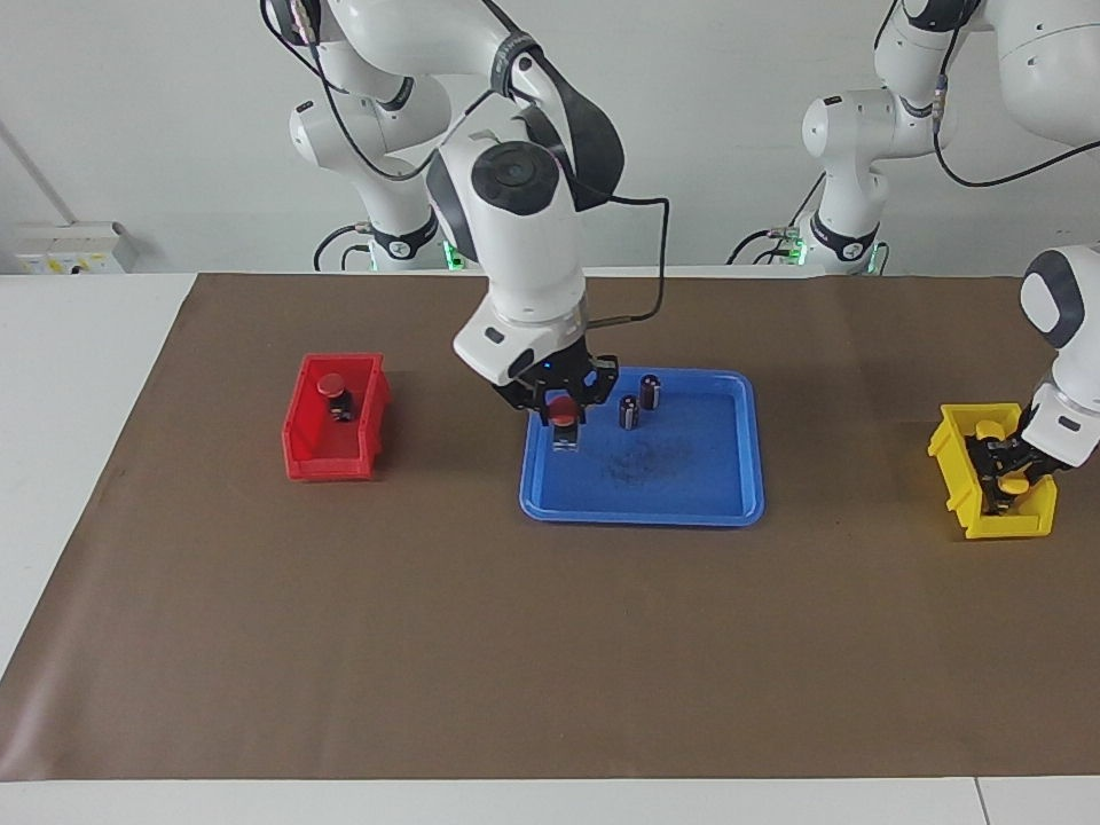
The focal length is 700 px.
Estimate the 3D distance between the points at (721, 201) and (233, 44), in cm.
118.7
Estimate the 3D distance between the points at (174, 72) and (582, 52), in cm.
90.0
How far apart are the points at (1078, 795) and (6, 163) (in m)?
2.419
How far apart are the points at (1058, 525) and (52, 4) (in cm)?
205.7
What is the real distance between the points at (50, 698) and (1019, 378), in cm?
139.0
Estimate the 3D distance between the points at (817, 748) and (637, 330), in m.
0.667
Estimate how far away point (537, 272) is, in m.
0.580
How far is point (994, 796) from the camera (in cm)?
77.7
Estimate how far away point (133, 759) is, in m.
0.782
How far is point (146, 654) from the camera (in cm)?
84.8
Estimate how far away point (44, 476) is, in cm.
98.9
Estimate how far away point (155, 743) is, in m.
0.794
